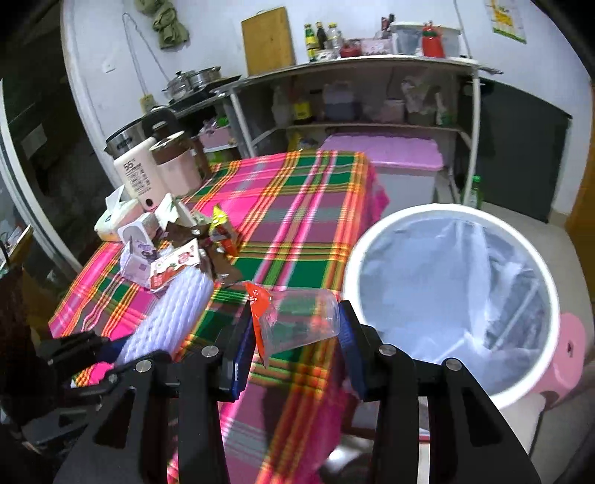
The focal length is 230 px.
Relative to the camera, the surface at (222, 346) sits at a depth of 8.0cm.
The surface at (214, 326) and the surface at (446, 351) sit about 30.8cm from each other.
From the viewpoint, the surface at (446, 351) is farther than the surface at (214, 326) by approximately 4.6cm.
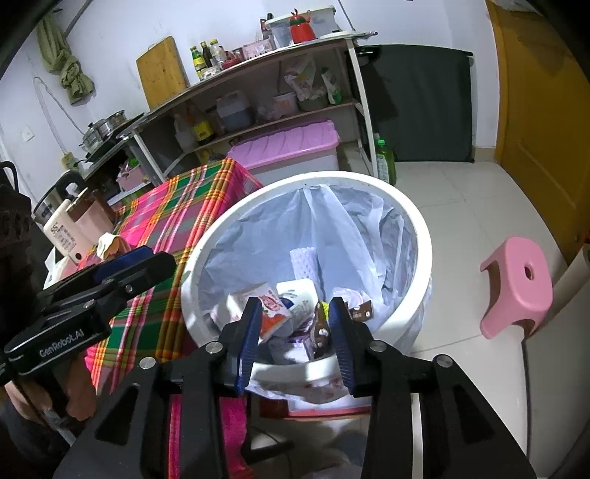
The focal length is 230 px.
Relative to the camera, the surface at (344, 235) sits at a depth of 30.0cm.
The surface at (344, 235) and the surface at (188, 101) sit about 116.6cm from each other.
From the viewpoint, the surface at (437, 282) is farther than the surface at (125, 246) by approximately 32.4cm.
